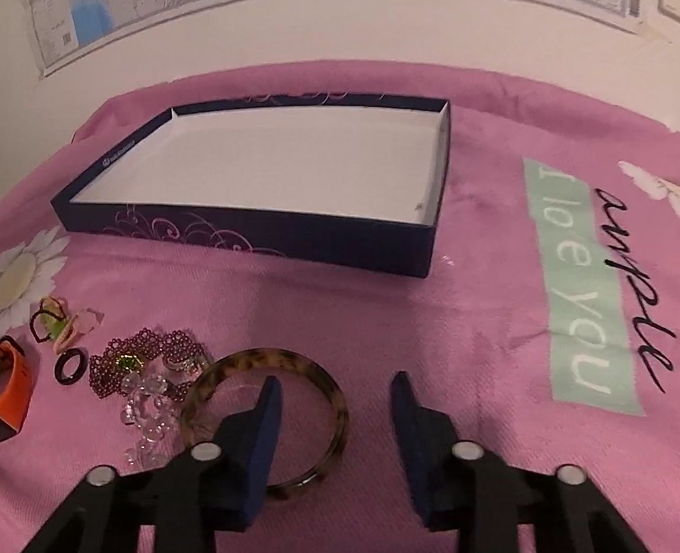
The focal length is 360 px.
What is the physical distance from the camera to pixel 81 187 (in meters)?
0.251

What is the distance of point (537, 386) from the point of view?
0.124 metres

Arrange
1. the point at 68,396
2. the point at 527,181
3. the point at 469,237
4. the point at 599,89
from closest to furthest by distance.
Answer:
the point at 68,396 < the point at 469,237 < the point at 527,181 < the point at 599,89

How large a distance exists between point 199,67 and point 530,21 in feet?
1.349

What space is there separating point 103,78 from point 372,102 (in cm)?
48.7

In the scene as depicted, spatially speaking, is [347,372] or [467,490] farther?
[347,372]

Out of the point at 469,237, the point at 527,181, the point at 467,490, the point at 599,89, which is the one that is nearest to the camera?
the point at 467,490

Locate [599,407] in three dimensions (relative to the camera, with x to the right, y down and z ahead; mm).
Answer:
(108, 52, 112)

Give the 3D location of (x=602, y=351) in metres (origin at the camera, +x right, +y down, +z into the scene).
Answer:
(0.122, 0.032, 0.130)

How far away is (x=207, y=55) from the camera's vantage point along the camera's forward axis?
0.387 meters

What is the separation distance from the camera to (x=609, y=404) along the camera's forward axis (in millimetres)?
112

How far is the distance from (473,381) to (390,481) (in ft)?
0.169

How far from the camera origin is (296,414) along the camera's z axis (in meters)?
0.128

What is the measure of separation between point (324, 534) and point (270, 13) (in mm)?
468

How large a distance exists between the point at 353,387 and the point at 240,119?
302 millimetres

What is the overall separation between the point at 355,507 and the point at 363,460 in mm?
18

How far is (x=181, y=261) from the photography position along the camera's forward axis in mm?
196

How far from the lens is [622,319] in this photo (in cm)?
14.0

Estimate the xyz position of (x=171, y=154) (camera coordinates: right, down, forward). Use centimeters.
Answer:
(-16.5, -12.3, 31.1)

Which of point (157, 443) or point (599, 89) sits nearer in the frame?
point (157, 443)

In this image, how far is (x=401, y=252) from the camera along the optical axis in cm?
16.3

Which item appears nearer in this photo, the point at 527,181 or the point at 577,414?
the point at 577,414

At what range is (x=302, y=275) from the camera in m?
0.179
